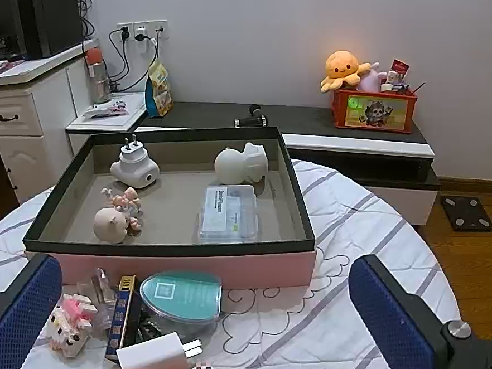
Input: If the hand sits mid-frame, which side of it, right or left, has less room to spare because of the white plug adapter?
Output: Left.
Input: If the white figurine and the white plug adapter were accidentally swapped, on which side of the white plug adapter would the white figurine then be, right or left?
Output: Left.
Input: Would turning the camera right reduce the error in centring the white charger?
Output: No.
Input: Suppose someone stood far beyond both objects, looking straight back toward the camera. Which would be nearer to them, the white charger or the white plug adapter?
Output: The white plug adapter.
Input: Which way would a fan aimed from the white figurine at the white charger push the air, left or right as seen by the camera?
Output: Left.
